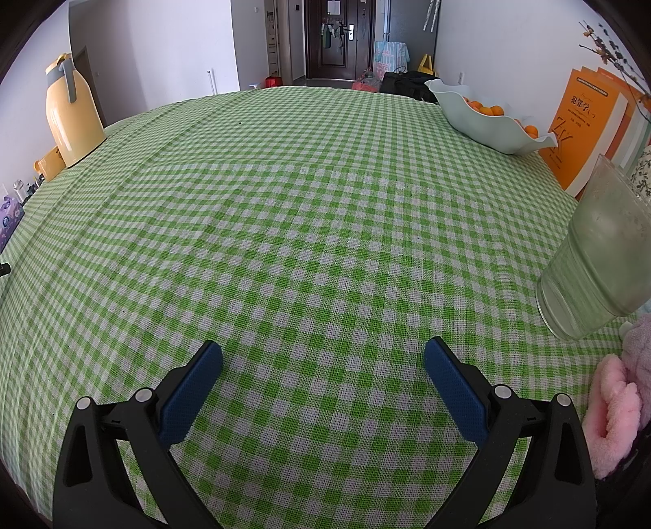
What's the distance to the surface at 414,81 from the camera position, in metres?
1.082m

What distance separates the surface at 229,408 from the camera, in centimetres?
9.6cm

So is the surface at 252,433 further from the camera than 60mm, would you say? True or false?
True

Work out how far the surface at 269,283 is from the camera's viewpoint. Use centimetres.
13.7cm

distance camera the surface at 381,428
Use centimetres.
9.2cm

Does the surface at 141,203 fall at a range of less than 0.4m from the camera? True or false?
True

